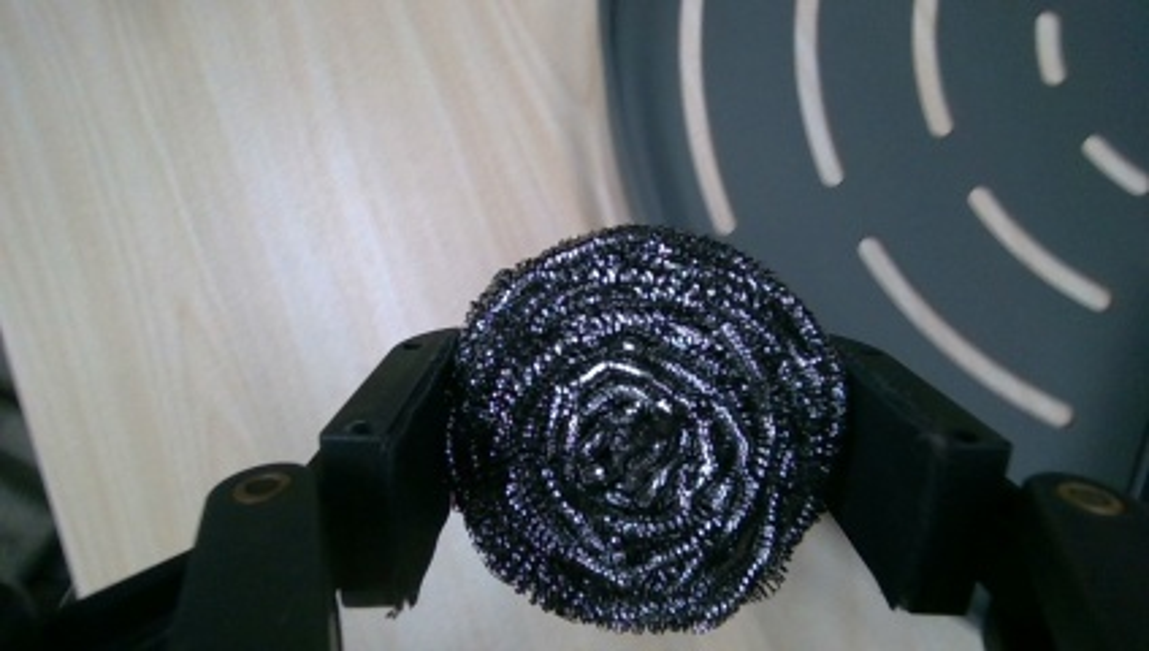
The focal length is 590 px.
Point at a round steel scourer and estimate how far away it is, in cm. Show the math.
Pixel: (643, 435)
Edge pixels: (455, 383), (826, 476)
Size in pixels = √((826 - 455)² + (476 - 383)²) = 382 px
Actual size ≈ 4.8 cm
Distance from the camera = focal length · actual size / size in pixels = 590 · 4.8 / 382 = 7.4 cm
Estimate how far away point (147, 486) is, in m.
0.214
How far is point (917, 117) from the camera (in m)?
0.201
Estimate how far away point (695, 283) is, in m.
0.070
